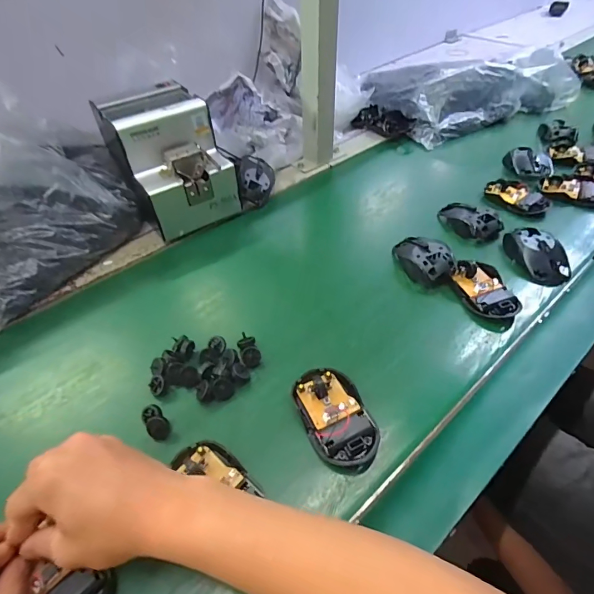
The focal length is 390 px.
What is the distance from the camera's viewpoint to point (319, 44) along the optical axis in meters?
0.55

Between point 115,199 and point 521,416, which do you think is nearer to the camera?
point 521,416

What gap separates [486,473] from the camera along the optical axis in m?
0.32

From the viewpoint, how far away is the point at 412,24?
1572 mm

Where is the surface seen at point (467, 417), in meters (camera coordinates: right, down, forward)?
(0.156, 0.111, 0.354)

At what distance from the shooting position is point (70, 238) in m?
0.49

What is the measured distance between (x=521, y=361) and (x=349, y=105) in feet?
1.75

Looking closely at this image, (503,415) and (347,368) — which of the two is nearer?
(503,415)

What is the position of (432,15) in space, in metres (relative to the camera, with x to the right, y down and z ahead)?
(0.547, -1.138, 1.561)

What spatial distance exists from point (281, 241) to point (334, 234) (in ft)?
0.28

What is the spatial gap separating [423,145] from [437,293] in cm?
38.4

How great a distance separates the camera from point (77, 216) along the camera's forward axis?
506mm

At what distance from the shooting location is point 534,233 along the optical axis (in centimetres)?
50.9

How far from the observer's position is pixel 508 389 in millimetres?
370

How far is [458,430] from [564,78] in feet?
2.65

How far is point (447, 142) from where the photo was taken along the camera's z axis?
73.4 centimetres

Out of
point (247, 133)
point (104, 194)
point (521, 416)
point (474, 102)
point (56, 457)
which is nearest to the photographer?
point (56, 457)

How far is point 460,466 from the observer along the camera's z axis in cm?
32.6

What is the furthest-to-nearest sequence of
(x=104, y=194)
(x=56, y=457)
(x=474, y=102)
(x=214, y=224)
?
(x=474, y=102), (x=214, y=224), (x=104, y=194), (x=56, y=457)

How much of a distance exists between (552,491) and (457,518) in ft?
0.80

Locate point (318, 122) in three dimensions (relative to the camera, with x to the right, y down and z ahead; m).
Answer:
(0.035, -0.282, 0.624)

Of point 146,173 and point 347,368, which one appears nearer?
point 347,368

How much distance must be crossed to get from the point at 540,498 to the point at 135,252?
60.4 centimetres
